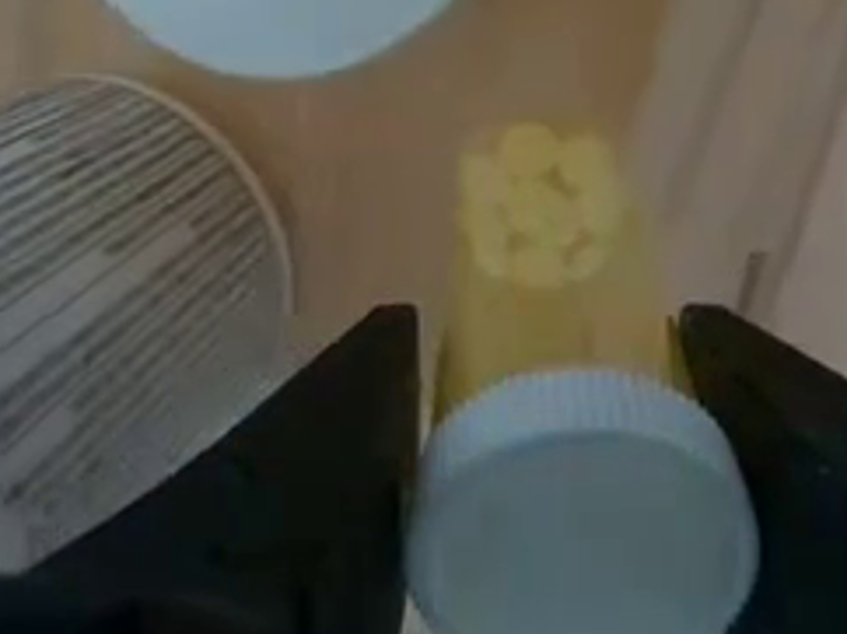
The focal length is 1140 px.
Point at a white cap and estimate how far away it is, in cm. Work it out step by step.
Position in the image: (579, 548)
Edges: (417, 503), (756, 552)
Apparent size = √((756 − 417)² + (552 − 503)²) = 343 px
Real size ≈ 2.4 cm
Distance from the camera = focal length × real size / apparent size = 1140 × 2.4 / 343 = 8.0 cm
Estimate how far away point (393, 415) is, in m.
0.083
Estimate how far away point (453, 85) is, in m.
0.167
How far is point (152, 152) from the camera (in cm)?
15.9
